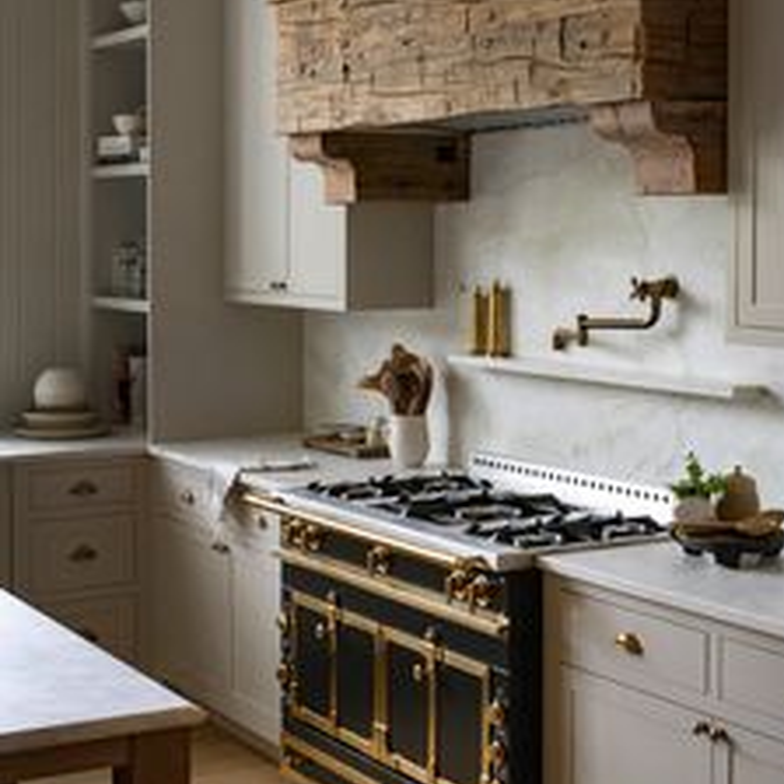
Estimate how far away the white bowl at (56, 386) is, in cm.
589.8
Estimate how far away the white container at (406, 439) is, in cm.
498.0
